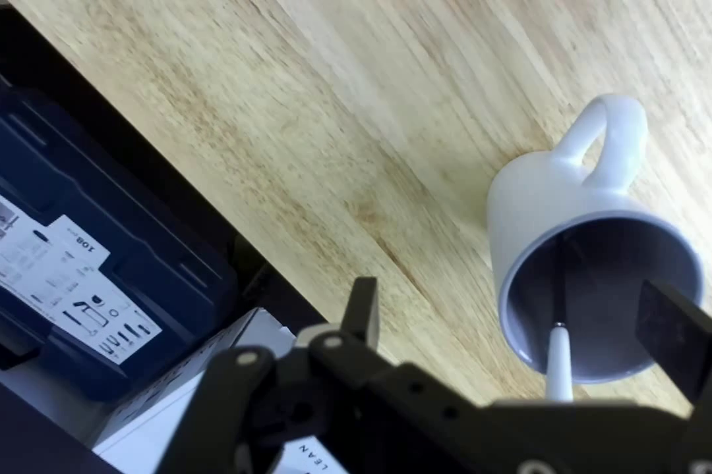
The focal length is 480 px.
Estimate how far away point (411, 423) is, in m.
0.083
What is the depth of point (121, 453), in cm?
61.7
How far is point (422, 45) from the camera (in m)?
0.279
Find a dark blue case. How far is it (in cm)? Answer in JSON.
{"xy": [134, 224], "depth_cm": 58.1}
